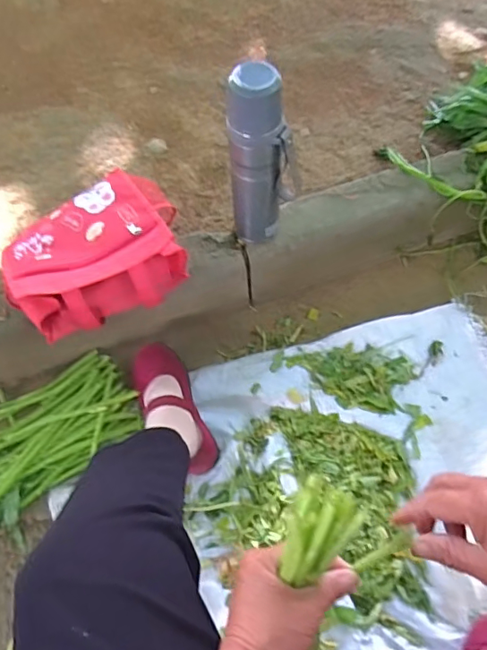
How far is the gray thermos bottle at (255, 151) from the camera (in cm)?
73.7
